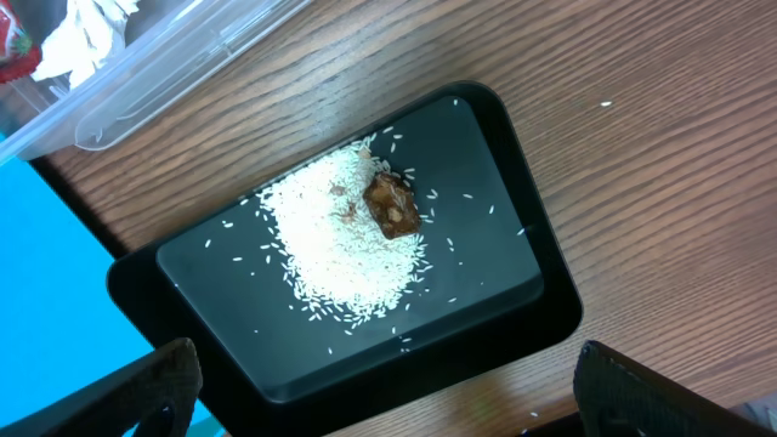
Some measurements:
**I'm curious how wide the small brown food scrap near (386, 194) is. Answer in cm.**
2.9

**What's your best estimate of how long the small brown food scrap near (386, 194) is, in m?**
0.043

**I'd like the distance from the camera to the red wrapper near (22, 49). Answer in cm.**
21.4

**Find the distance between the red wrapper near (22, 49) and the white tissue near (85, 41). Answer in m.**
0.034

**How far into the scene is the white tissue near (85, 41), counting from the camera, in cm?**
21.5

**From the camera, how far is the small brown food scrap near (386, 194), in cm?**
25.1

